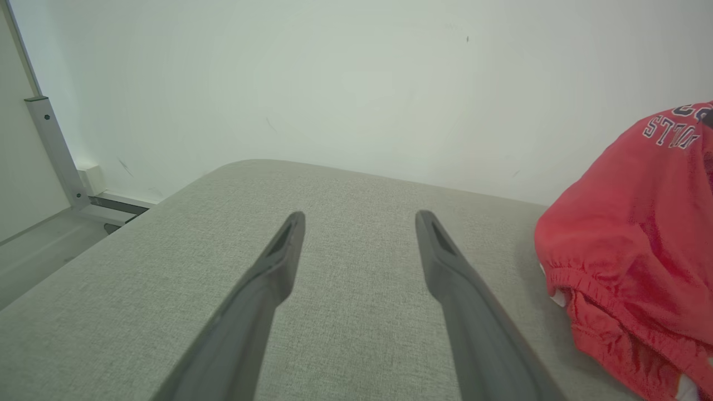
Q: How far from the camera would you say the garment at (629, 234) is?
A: Approx. 0.227 m.
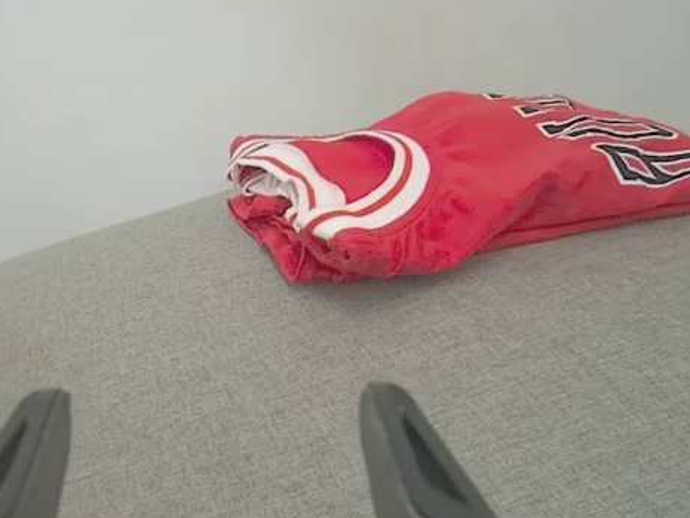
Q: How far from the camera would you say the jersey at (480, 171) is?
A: Approx. 0.329 m.
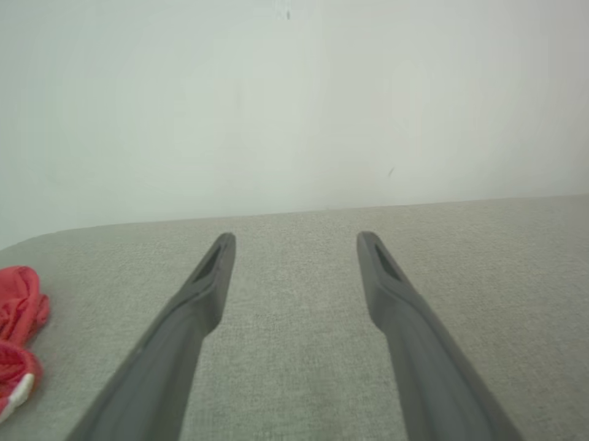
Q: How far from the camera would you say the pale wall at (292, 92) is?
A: Approx. 0.477 m.
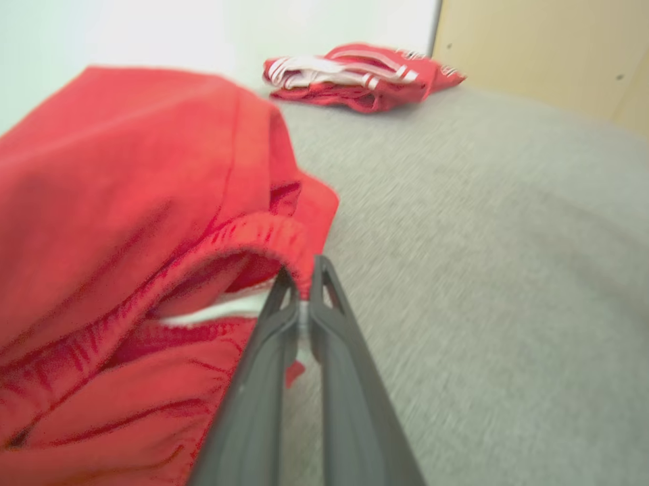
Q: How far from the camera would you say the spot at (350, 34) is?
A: Approx. 0.772 m.
